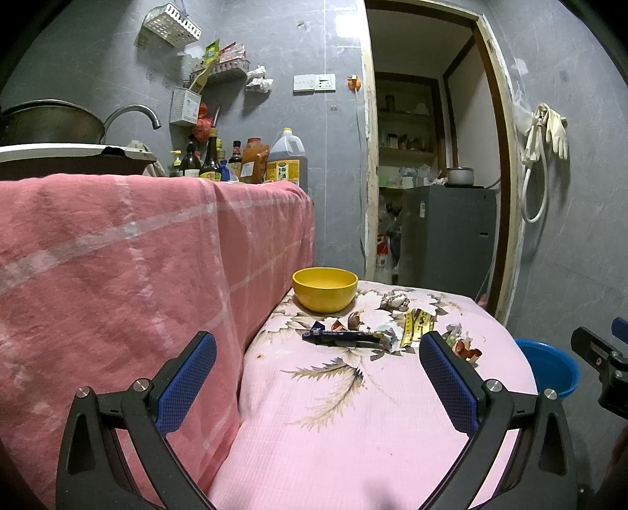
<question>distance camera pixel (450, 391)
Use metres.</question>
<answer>0.071 m</answer>
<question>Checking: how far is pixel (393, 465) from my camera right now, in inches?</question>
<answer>6.1 in</answer>
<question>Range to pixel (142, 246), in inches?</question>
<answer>4.8 in</answer>
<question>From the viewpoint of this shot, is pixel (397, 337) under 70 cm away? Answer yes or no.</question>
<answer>yes</answer>
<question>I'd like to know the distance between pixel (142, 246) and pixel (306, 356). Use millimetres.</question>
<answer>264 mm</answer>
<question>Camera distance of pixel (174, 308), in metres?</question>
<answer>0.150 m</answer>
